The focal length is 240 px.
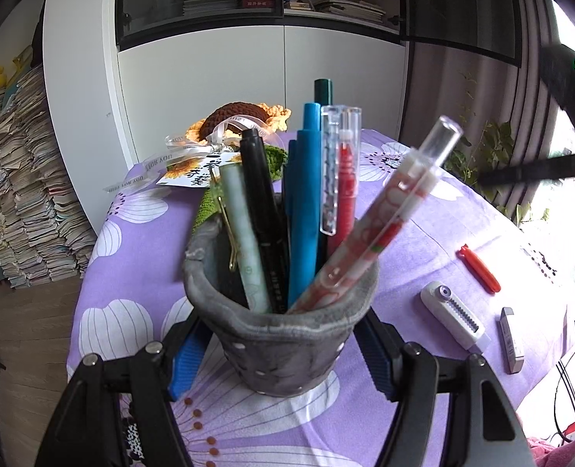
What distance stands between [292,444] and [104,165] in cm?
80.6

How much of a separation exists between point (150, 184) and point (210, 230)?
0.32 meters

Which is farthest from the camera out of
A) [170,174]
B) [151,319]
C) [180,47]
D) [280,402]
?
[180,47]

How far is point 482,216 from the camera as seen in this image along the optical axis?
26.7cm

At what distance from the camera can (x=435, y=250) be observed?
0.714 feet

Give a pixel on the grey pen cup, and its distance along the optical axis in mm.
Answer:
(280, 335), 59 mm

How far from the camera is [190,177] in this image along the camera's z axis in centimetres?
28.3

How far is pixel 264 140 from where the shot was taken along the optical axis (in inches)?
13.74

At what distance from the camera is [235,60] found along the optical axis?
1.874ft

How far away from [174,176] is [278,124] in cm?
19.4

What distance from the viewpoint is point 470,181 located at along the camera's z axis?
56.4 cm

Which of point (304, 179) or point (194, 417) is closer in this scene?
point (304, 179)

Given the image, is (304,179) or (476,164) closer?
(304,179)

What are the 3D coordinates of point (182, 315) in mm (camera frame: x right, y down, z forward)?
(-80, 63, 162)

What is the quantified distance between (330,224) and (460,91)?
0.95 metres

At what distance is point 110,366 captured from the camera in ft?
0.20

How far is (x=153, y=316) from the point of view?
16.0 centimetres

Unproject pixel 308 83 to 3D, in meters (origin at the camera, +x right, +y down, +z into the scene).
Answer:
(0.073, -0.507, 0.690)

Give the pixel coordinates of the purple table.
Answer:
(420,234)
